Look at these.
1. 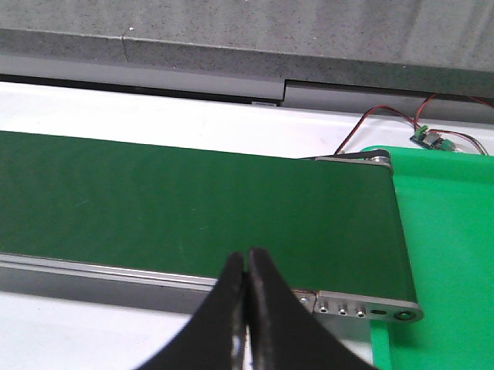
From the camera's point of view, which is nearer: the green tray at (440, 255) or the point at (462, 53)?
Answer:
green tray at (440, 255)
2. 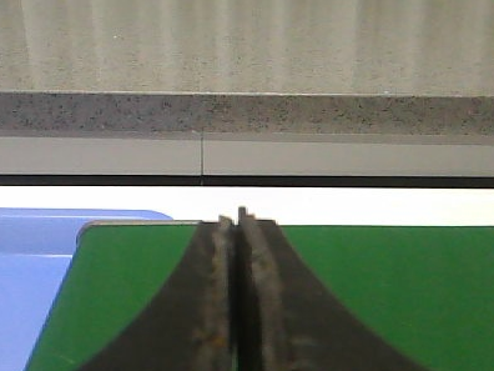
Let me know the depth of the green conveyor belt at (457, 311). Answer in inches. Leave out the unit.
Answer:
12.9
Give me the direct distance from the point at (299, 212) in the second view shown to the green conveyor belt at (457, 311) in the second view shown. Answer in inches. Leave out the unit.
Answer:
9.2
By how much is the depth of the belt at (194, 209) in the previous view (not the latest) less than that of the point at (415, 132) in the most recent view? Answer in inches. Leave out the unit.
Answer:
8.7
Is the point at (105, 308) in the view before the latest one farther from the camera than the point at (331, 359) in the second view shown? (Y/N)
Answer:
Y
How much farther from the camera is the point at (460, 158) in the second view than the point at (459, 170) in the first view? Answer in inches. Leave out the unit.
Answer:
4.9
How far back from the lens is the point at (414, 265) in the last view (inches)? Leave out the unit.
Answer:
14.3
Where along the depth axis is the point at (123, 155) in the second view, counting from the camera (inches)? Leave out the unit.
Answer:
23.1
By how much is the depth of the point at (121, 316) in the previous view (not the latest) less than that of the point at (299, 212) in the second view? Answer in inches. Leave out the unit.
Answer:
7.9
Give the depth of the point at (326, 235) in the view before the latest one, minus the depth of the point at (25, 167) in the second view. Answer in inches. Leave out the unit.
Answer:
-10.1
